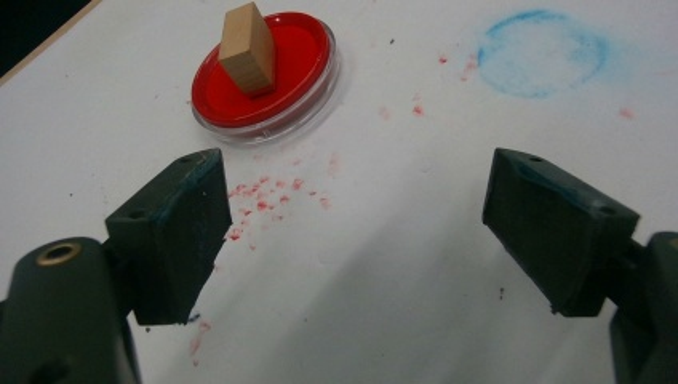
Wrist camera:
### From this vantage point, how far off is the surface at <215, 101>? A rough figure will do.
approximately 17 centimetres

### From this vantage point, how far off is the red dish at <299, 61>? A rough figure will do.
approximately 17 centimetres

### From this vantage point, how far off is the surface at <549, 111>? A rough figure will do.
approximately 13 centimetres

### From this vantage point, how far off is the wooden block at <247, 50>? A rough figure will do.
approximately 14 centimetres

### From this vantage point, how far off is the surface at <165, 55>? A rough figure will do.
approximately 24 centimetres

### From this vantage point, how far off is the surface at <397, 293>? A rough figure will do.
approximately 11 centimetres

